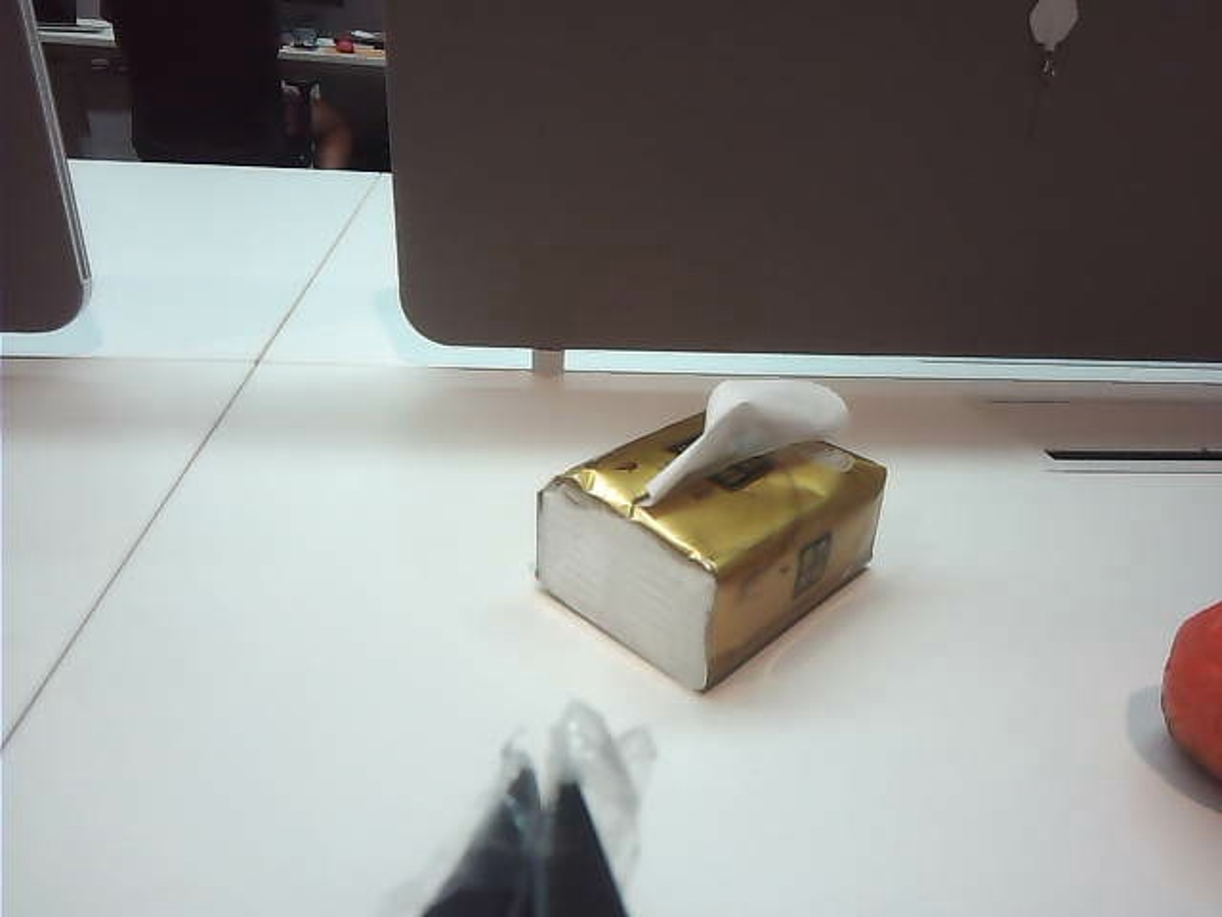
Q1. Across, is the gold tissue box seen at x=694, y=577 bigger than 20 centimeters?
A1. No

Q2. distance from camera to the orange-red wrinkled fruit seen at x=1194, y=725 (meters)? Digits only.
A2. 0.309

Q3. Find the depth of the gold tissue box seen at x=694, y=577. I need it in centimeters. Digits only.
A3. 32.7

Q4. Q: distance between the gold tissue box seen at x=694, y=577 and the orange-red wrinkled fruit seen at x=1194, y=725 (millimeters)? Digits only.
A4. 184

